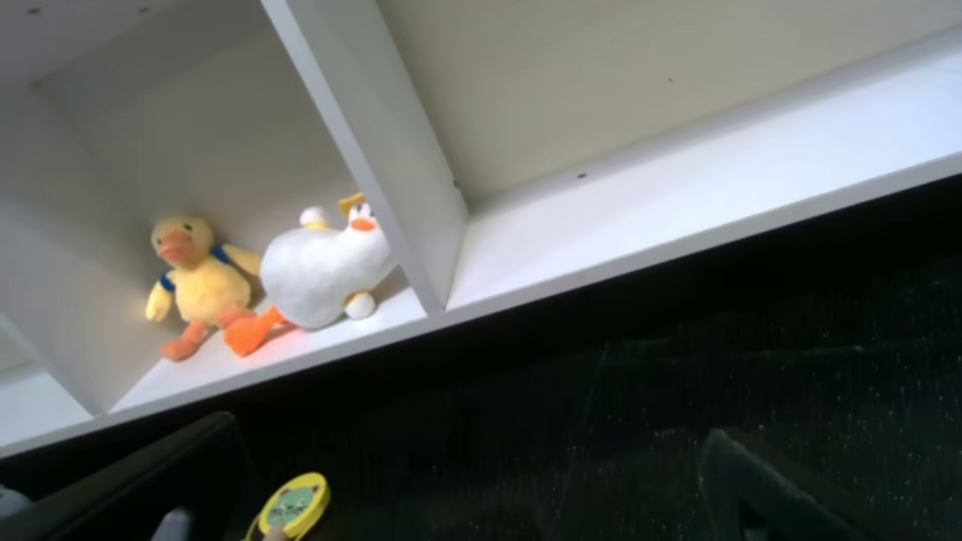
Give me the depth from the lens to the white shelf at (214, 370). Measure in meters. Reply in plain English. Measured from the camera, the white shelf at (214, 370) is 0.400m away.
